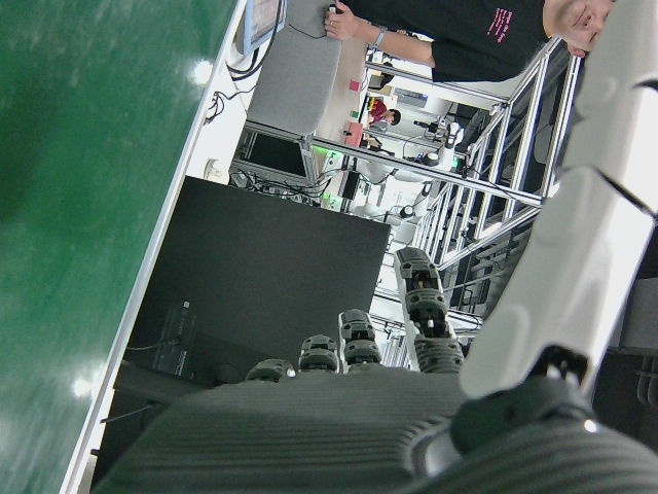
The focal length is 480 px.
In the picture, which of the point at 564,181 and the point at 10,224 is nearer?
the point at 564,181

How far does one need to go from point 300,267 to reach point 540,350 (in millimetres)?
578

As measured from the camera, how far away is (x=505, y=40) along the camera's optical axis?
152.5cm

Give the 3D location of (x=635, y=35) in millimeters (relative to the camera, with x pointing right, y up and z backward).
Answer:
(54, 38, -84)

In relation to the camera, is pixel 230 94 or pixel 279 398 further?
pixel 230 94

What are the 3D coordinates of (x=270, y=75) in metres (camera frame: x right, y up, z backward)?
(-0.206, 0.605, -1.650)

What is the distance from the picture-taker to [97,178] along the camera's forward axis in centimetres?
17.9

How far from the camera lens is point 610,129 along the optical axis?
0.262 ft

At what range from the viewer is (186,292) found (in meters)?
0.67

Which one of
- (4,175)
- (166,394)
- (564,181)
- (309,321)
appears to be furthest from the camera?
(309,321)

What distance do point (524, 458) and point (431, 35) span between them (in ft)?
5.53

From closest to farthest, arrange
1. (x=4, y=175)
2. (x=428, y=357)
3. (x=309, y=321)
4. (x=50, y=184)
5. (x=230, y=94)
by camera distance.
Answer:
(x=4, y=175), (x=50, y=184), (x=428, y=357), (x=309, y=321), (x=230, y=94)

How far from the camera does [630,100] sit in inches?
3.15

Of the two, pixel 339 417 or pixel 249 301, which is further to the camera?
pixel 249 301

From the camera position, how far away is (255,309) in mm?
650

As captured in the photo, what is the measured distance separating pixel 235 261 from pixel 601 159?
0.61 meters

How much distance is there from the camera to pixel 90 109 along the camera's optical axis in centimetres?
16.3

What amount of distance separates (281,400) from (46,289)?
118 mm

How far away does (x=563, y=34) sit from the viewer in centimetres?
143.7

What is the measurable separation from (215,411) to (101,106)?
12.9 centimetres

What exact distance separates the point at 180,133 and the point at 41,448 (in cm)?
15.4

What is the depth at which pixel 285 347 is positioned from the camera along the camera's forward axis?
63.7 centimetres

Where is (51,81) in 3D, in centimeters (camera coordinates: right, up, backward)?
(-8.2, 5.0, -14.0)
